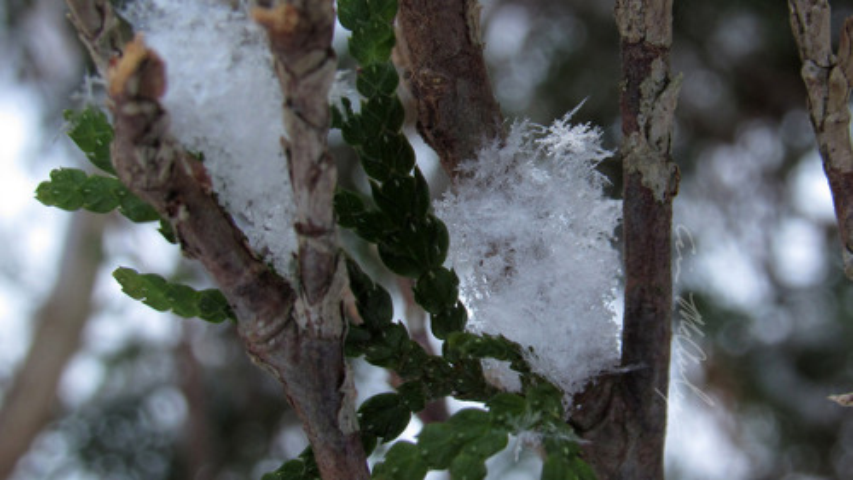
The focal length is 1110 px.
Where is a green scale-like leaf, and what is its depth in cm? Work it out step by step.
Pixel: (174, 296)
Edges: (113, 275), (232, 315)
Apparent span = √((232 − 113)² + (315 − 275)²) = 126 px
Actual span ≈ 1.6 cm
Depth = focal length × actual span / apparent span = 1110 × 1.6 / 126 = 14.1 cm
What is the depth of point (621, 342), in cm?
14.2
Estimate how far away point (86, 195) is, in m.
0.138
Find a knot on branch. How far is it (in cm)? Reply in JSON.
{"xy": [137, 72], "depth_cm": 10.3}
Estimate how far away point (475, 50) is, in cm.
14.7
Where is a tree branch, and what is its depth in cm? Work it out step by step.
Pixel: (239, 270)
Edges: (116, 65), (365, 468)
Apparent span = √((365 − 116)² + (468 − 65)²) = 474 px
Actual span ≈ 5.1 cm
Depth = focal length × actual span / apparent span = 1110 × 5.1 / 474 = 11.9 cm
